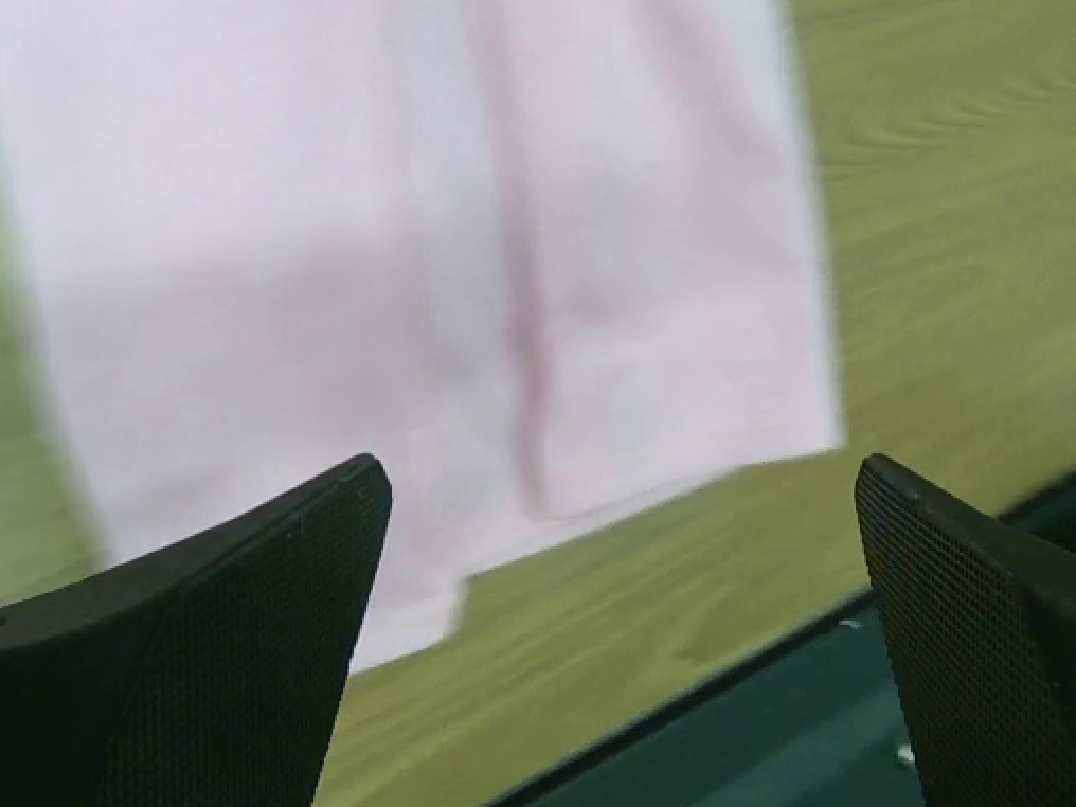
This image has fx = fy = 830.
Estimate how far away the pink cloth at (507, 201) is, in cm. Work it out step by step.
True size ≈ 24.6 cm
Edge pixels: (21, 285), (806, 151)
Size in the image = sqrt((806 - 21)^2 + (285 - 151)^2) = 796 px
Distance from the camera = focal length * true size / size in the image = 830 * 24.6 / 796 = 25.7 cm
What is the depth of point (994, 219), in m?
0.362
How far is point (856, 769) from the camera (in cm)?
36.2
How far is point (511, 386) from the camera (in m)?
0.267
